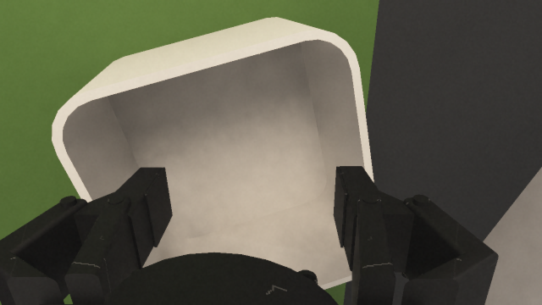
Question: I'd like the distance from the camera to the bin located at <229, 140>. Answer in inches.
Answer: It's 9.2 in away.

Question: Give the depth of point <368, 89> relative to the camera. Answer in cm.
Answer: It's 24.4 cm away.

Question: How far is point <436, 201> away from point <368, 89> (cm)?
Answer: About 11.9 cm, straight-line.

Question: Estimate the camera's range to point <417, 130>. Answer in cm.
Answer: Looks like 26.4 cm.

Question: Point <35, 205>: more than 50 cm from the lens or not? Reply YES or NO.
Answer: NO

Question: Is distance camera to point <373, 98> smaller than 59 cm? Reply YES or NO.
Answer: YES

